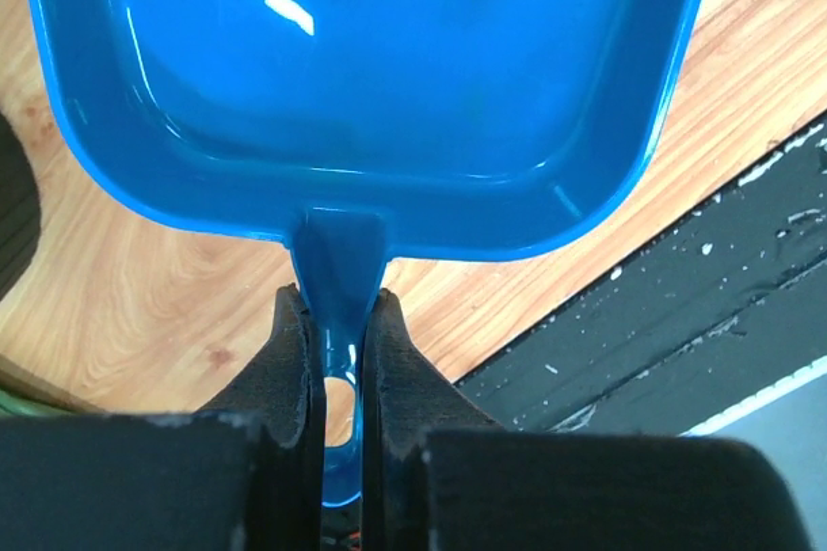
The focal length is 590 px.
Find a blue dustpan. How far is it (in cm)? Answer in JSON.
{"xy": [364, 109], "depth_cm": 12.8}
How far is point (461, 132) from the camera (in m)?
0.13
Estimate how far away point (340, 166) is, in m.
0.14
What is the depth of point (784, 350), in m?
0.31
